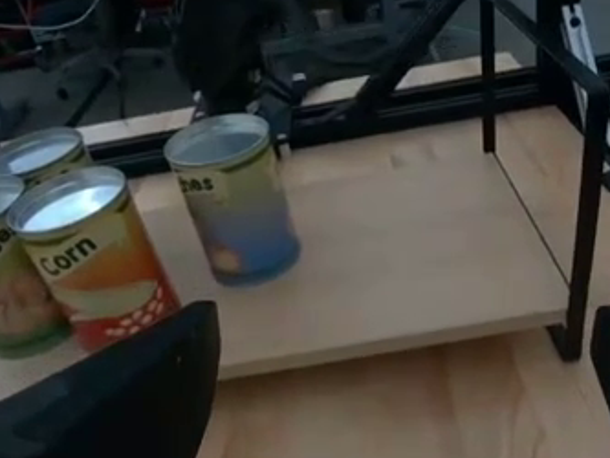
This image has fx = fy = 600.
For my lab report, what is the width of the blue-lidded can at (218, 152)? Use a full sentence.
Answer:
To grasp the blue-lidded can at (218, 152), the gripper must open about 0.060 metres.
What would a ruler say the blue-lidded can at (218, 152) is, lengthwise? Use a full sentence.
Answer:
A ruler laid along the blue-lidded can at (218, 152) would read about 0.112 metres.
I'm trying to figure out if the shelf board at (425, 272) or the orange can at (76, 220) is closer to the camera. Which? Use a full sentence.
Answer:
Depth-wise, of the shelf board at (425, 272) and the orange can at (76, 220), the nearer is the orange can.
